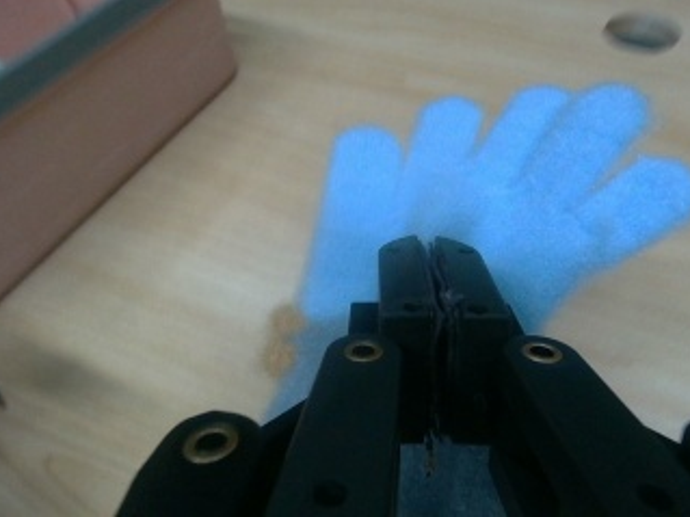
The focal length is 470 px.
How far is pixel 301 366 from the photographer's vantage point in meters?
0.206

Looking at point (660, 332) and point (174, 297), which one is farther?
point (174, 297)

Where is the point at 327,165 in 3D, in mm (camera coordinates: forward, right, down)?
(277, -10, -54)

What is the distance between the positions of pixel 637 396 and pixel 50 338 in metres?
0.262

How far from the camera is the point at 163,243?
0.842 feet

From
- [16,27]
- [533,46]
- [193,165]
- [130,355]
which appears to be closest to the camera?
[130,355]

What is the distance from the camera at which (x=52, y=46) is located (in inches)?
8.55

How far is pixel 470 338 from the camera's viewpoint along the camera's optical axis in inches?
3.02

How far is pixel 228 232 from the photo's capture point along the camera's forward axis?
0.255 m

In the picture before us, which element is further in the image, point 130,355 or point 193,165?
point 193,165

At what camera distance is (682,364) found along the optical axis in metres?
0.184

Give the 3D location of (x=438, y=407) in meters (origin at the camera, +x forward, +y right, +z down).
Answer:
(0.082, 0.017, 0.026)

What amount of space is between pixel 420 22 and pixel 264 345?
0.910ft

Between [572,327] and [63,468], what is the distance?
0.219m

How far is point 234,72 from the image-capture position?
33.5 centimetres

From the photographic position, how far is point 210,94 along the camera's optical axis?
322 mm

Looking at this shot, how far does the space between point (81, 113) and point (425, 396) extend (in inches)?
9.41

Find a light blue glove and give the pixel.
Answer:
(524, 202)
